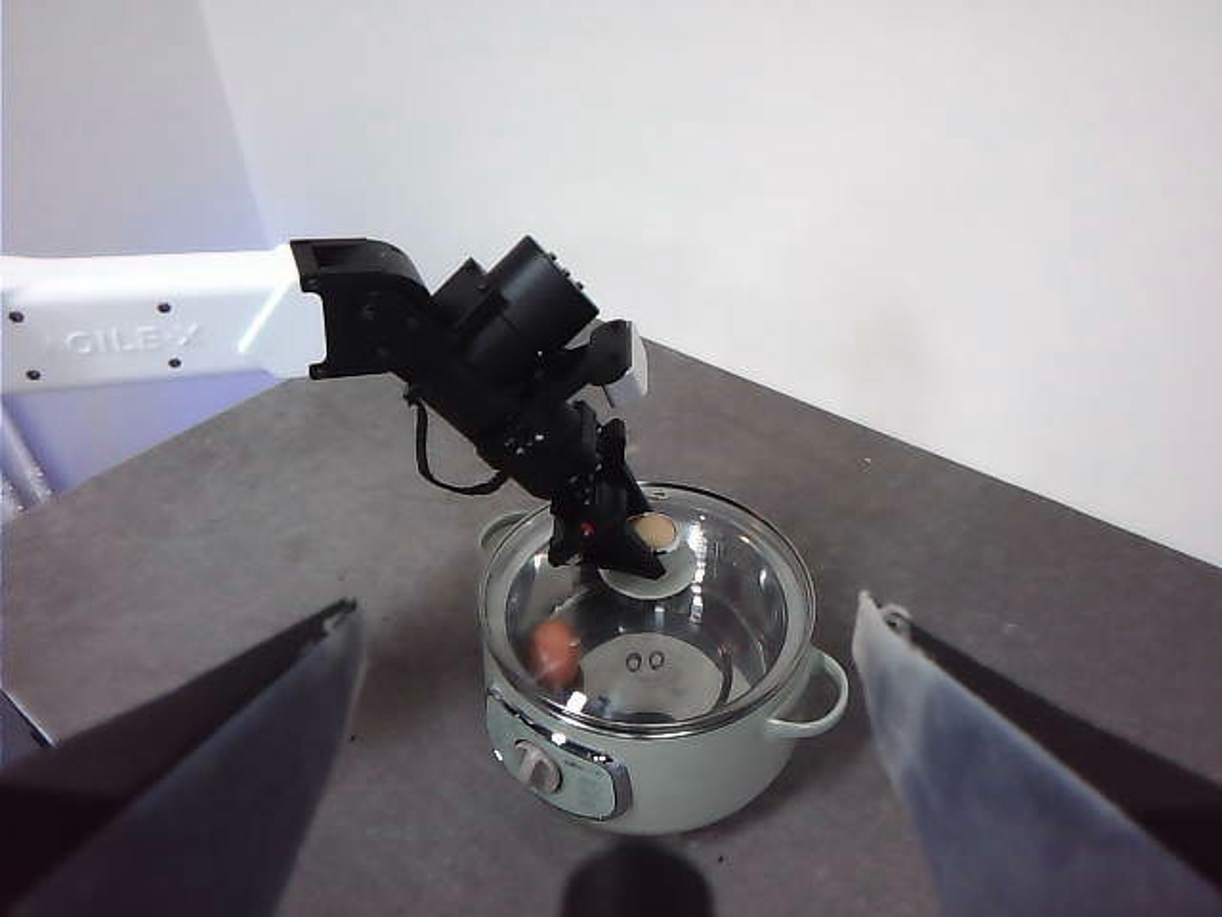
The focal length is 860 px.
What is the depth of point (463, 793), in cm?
64.3
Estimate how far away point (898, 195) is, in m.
0.836
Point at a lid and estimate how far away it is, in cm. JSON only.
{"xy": [673, 654], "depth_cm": 70.1}
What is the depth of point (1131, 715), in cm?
69.0
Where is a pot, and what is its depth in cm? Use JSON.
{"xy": [655, 730], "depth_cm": 53.4}
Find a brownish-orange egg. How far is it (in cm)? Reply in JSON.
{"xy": [554, 640], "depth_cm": 66.0}
